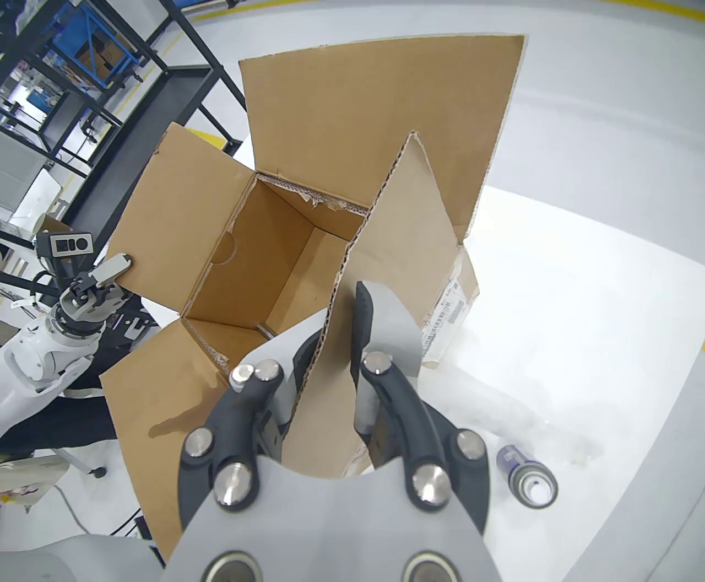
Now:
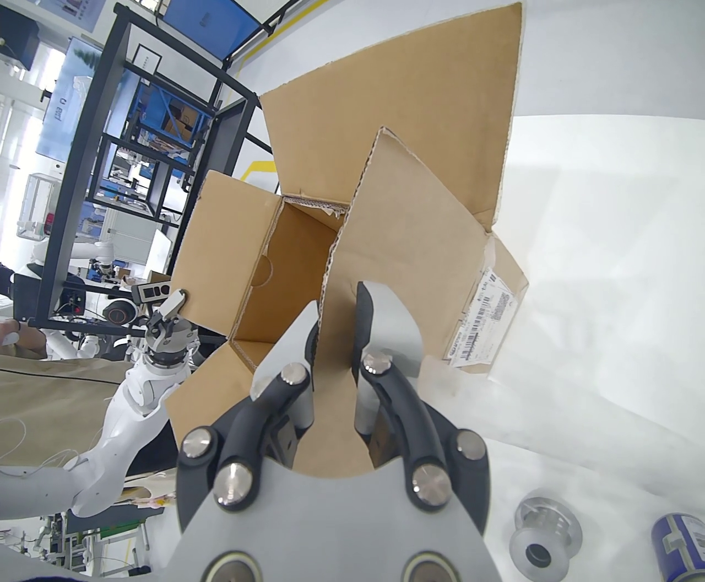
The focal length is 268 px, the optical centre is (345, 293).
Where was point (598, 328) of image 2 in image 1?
[472, 320]
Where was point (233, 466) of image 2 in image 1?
on the gripper
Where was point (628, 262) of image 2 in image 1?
[494, 281]
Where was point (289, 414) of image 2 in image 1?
on the gripper
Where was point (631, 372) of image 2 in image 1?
[487, 349]
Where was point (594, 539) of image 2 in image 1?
hidden
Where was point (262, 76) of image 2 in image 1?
[213, 43]
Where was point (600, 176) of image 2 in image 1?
[488, 225]
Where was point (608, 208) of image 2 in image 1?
[489, 246]
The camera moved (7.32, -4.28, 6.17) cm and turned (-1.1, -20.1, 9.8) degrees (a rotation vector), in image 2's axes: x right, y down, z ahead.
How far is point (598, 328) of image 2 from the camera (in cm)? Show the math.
Same point in image 1: (472, 320)
Lens distortion: too large to triangulate
Depth by eye ≈ 24.5 cm
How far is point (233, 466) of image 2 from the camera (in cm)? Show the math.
Same point in image 1: it moves with the camera, so can't triangulate
Depth by eye ≈ 5.7 cm
